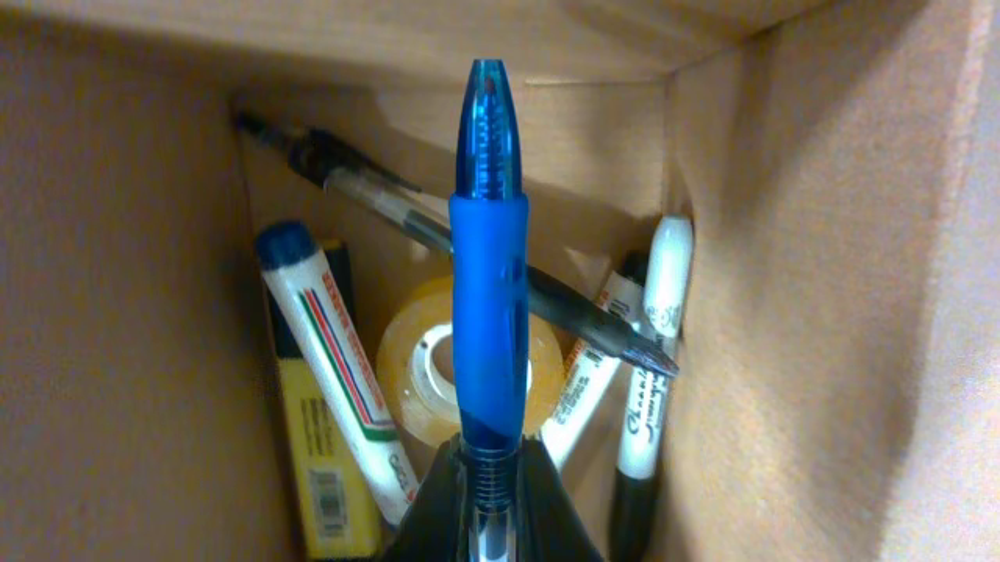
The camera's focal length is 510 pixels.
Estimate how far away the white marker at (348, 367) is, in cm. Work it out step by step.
Real span ≈ 1.4 cm
Opposite edges: (319, 382), (366, 359)
Span in pixels = √((366 - 319)² + (382 - 359)²) = 52 px
Distance from the camera = focal length × real span / span in pixels = 510 × 1.4 / 52 = 13.7 cm
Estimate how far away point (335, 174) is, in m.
0.152
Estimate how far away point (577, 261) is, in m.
0.169
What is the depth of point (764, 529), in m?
0.115
